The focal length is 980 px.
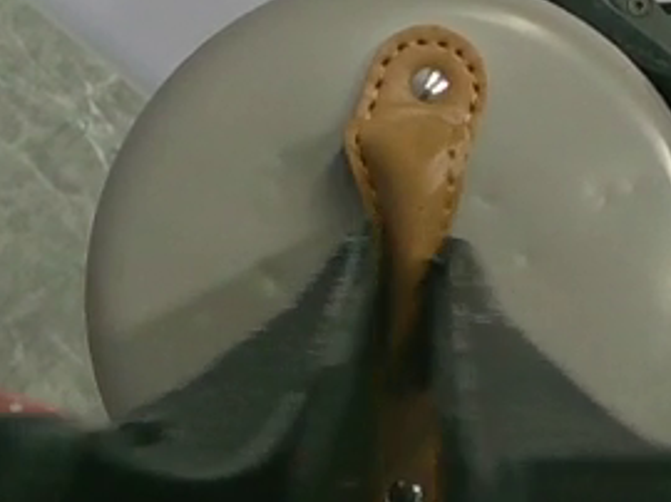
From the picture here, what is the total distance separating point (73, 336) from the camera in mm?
638

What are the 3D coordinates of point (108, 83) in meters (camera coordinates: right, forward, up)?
(-0.190, 0.837, 0.143)

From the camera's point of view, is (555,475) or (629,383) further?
(629,383)

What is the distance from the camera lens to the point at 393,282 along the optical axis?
0.439 feet

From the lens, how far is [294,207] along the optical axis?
0.484 ft

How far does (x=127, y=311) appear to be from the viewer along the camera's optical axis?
0.488 feet

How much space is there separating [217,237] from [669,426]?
0.07m

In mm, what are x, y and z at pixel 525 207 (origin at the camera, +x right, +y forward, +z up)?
(29, 148, 7)

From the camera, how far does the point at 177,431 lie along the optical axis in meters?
0.08

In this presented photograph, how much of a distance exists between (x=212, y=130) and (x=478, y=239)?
1.74 inches

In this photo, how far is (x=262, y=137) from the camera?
15.1cm

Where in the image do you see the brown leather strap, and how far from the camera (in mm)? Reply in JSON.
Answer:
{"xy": [418, 123], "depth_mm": 140}

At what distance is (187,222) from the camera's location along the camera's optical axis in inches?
5.86

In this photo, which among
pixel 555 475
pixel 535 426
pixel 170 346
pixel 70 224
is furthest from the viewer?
pixel 70 224

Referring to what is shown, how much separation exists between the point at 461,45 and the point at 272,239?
4.1 cm

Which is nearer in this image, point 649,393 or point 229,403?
point 229,403

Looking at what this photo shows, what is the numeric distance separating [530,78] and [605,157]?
17 millimetres

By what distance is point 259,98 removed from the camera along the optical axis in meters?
0.15
